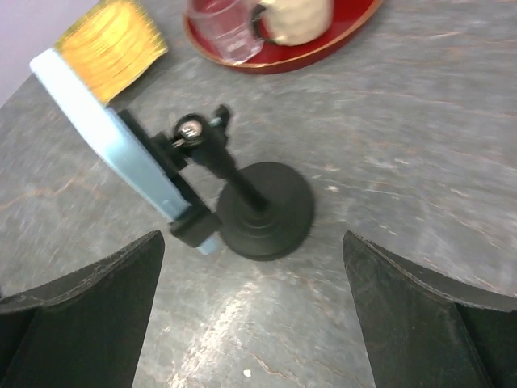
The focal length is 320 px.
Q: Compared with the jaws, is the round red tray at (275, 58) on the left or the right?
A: Right, no doubt.
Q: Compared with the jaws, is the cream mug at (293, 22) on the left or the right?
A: Right, no doubt.
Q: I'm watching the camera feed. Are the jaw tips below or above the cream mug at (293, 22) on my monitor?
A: In the camera image, the jaw tips are below the cream mug at (293, 22).
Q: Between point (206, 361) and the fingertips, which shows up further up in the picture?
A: In the picture, the fingertips appear further up.
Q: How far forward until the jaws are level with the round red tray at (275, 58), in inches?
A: Around 13.2 inches forward.
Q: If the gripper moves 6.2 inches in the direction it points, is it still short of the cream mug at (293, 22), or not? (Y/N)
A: Y
